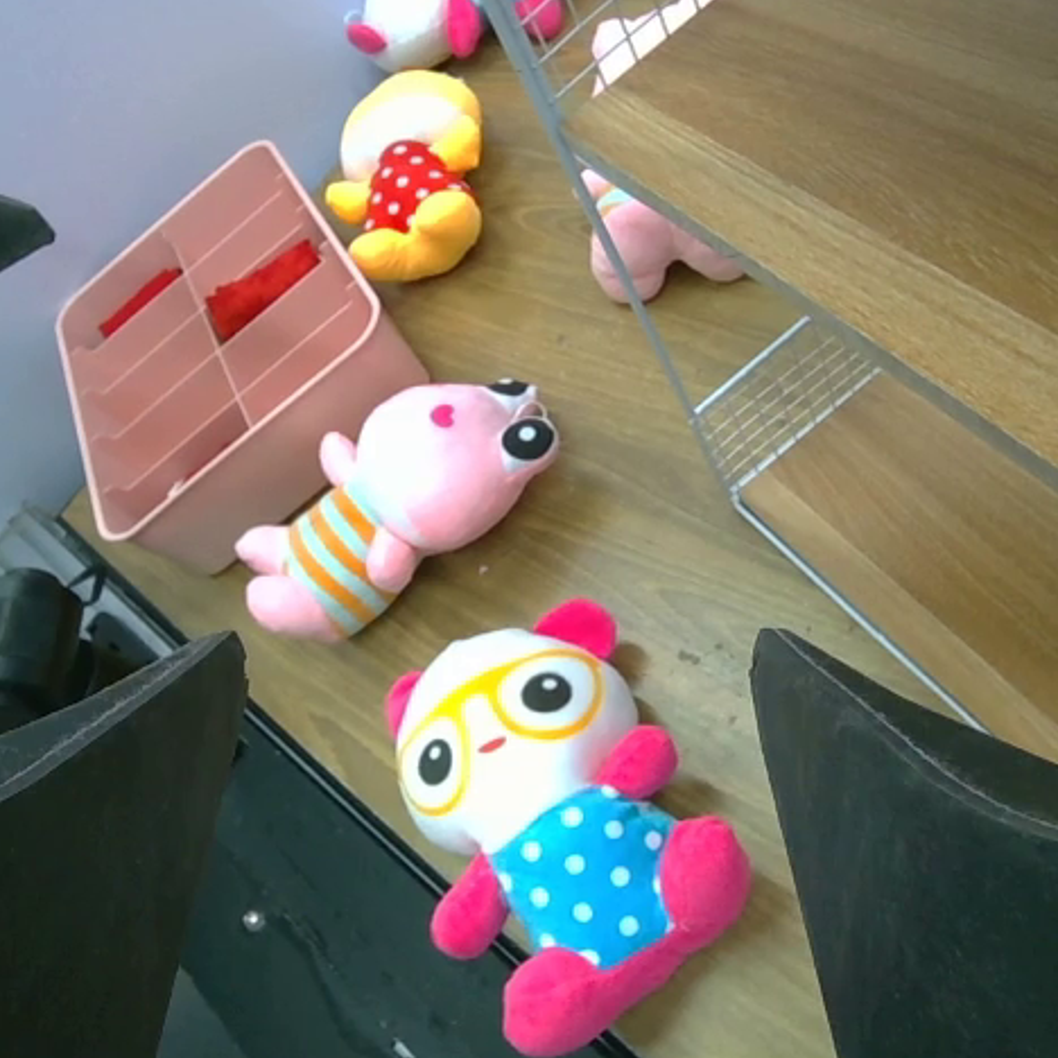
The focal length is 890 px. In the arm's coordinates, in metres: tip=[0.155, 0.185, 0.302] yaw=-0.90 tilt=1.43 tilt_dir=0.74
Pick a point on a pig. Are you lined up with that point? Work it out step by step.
Pig: at (446, 457)
Going straight down, the gripper lands at: (810, 898)
Offset right in the picture ≈ -0.139 m
Offset up in the picture ≈ 0.219 m
Picture right, in the arm's axes = (cos(yaw), sin(yaw)) = (cos(-0.90), sin(-0.90)) = (0.622, -0.783)
Picture up, in the arm's axes = (-sin(yaw), cos(yaw)) = (0.783, 0.622)
Move = offset right * picture right + offset up * picture up = -0.139 * (0.622, -0.783) + 0.219 * (0.783, 0.622) = (0.085, 0.245) m
Goal = tip + move = (0.155, 0.185) + (0.085, 0.245) = (0.240, 0.430) m
Length of the move = sqrt(0.085^2 + 0.245^2) = 0.259 m
Lined up (within 0.02 m)? 0.259 >= 0.02, so no
